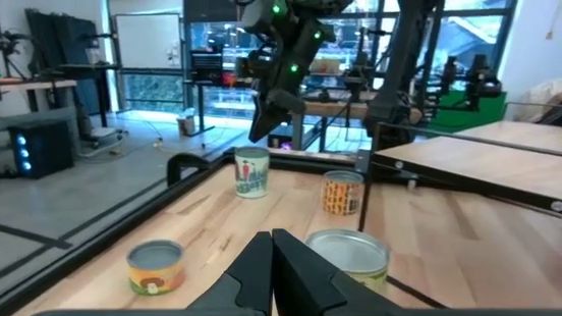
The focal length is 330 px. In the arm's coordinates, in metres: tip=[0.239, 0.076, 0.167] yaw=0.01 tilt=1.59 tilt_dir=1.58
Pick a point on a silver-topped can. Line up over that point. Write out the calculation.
Silver-topped can: at (348, 253)
Going straight down, the gripper lands: below the image
Offset right in the image ≈ 0.079 m
Offset up in the image ≈ 0.139 m
Image right, in the arm's axes = (cos(yaw), sin(yaw)) = (cos(0.01), sin(0.01)) = (1.000, 0.010)
Image up, in the arm's axes = (-sin(yaw), cos(yaw)) = (-0.010, 1.000)
Move = offset right × image right + offset up × image up = 0.079 × (1.000, 0.010) + 0.139 × (-0.010, 1.000) = (0.078, 0.140) m
Goal = tip + move = (0.239, 0.076) + (0.078, 0.140) = (0.317, 0.216) m
Distance to move = √(0.078² + 0.140²) = 0.160 m
Lined up already (within 0.02 m)? 0.160 ≥ 0.02, so no
